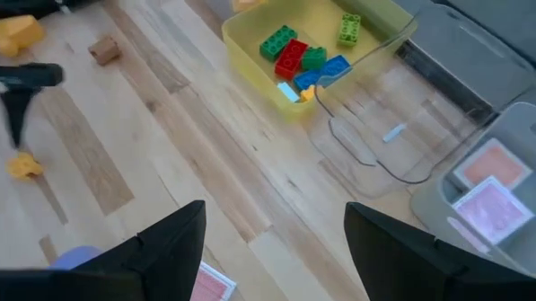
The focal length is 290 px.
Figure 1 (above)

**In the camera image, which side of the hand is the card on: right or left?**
right

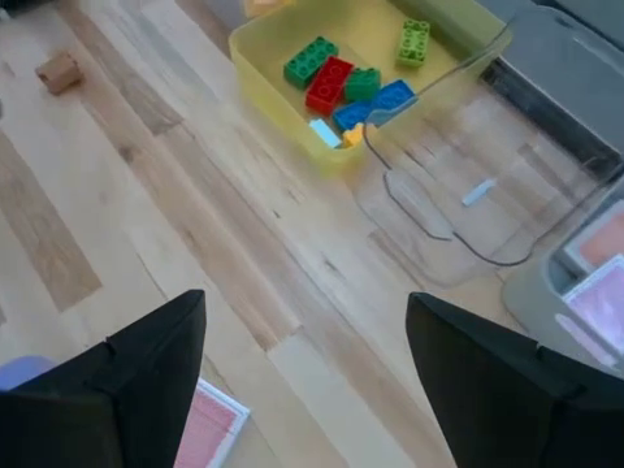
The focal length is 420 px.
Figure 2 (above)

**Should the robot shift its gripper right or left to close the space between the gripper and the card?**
right

